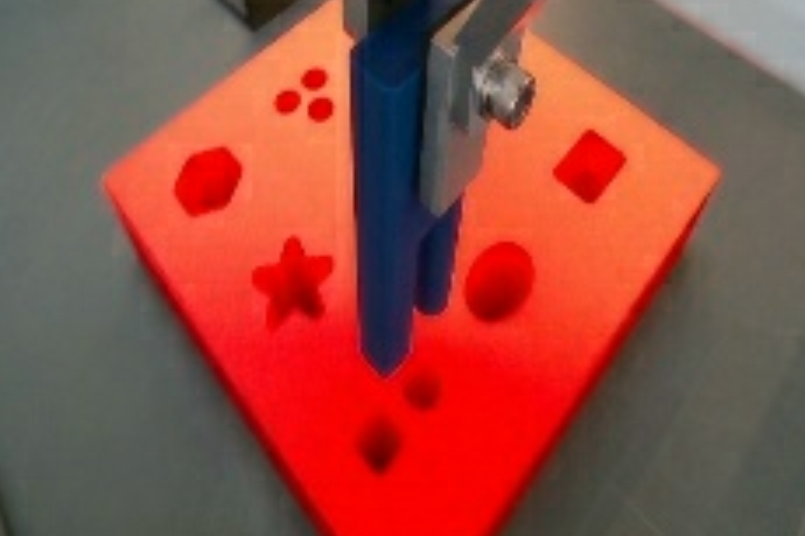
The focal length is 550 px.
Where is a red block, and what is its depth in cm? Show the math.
Position in the image: (239, 208)
Edges: (151, 139), (571, 412)
Apparent size = √((571 - 151)² + (412 - 139)²) = 501 px
Actual size ≈ 23.4 cm
Distance from the camera = focal length · actual size / apparent size = 550 · 23.4 / 501 = 25.7 cm
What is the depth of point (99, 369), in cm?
29.0
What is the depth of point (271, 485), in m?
0.260
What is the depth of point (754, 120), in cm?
35.7
